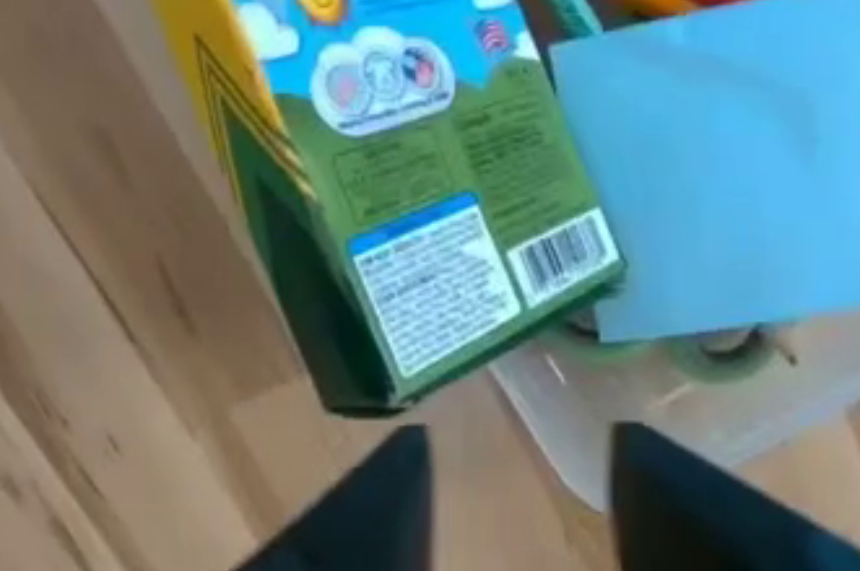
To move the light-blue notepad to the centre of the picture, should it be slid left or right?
left
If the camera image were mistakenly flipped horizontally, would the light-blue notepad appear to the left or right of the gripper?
left
